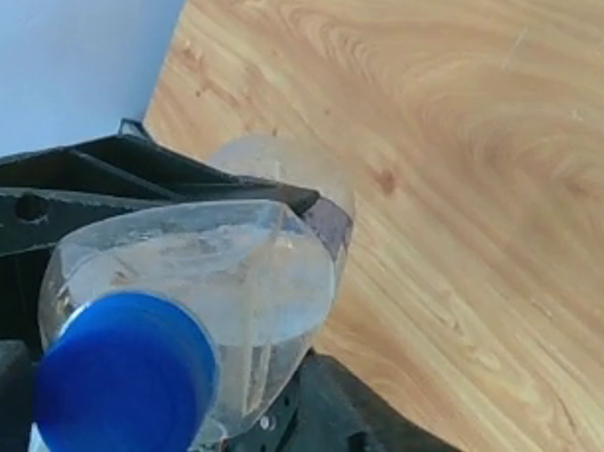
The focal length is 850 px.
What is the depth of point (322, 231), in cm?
24.0
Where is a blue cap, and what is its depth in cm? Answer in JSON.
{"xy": [127, 372], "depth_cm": 13.9}
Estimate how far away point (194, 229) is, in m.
0.202
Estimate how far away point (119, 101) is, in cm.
80.8
